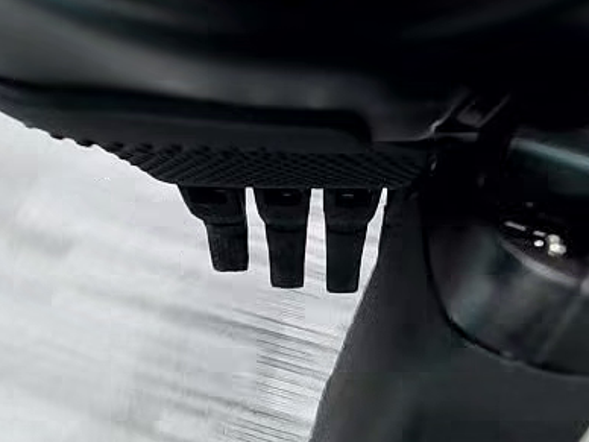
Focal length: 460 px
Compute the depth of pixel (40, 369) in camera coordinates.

22.5 inches

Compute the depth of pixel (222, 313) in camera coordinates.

22.3 inches

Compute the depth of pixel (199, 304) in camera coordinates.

22.6 inches

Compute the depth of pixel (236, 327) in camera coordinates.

22.1 inches

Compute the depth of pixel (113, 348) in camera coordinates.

22.4 inches

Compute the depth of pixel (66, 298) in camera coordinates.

23.4 inches

